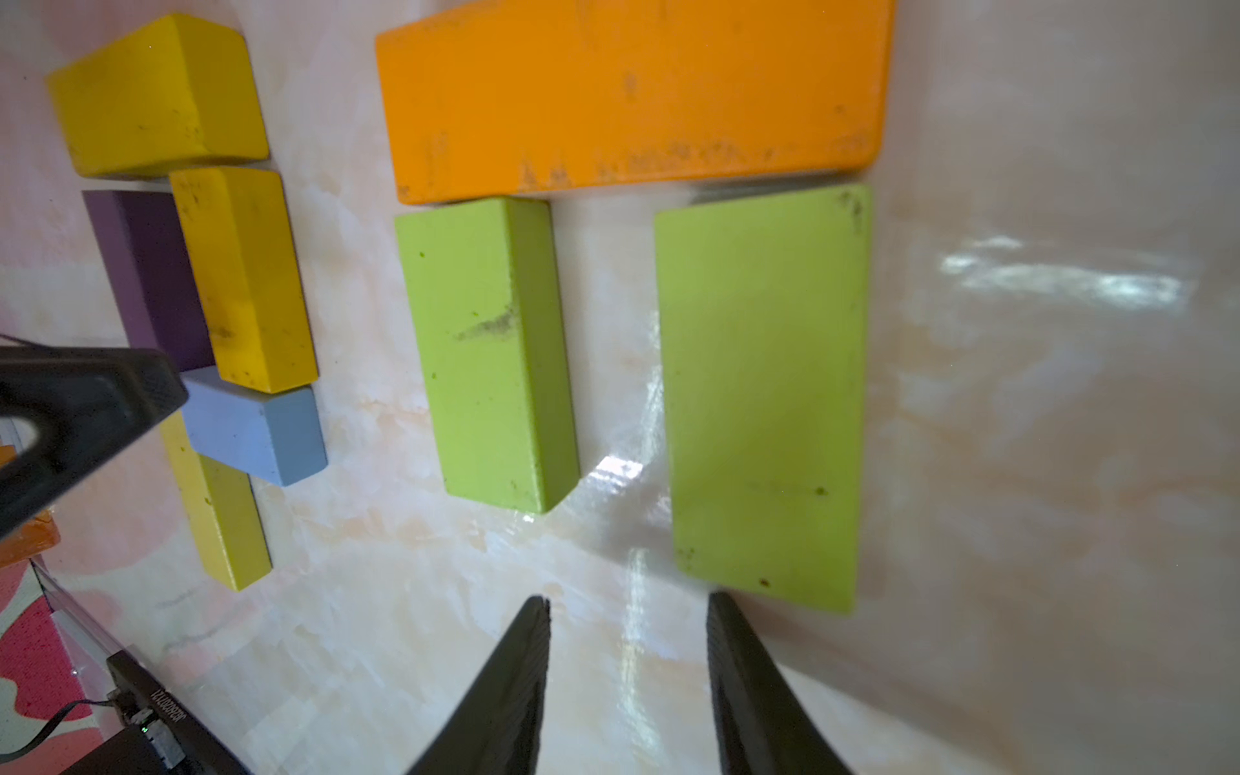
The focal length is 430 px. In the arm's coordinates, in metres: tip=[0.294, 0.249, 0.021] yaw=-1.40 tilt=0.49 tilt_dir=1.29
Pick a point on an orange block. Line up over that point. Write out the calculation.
Orange block: pixel (630, 93)
Where the gripper would land: (644, 589)
Error right in the image ≈ 0.004 m
Error up in the image ≈ 0.095 m
Image right, in the arm's axes = (cos(yaw), sin(yaw)) = (cos(-1.40), sin(-1.40)) = (0.170, -0.985)
Image up, in the arm's axes = (-sin(yaw), cos(yaw)) = (0.985, 0.170)
Move = error right × image right + error up × image up = 0.004 × (0.170, -0.985) + 0.095 × (0.985, 0.170) = (0.094, 0.012) m
Target = tip + move = (0.294, 0.249) + (0.094, 0.012) = (0.388, 0.261) m
Distance to move = √(0.094² + 0.012²) = 0.095 m
Already lined up (within 0.02 m)? 0.095 ≥ 0.02, so no
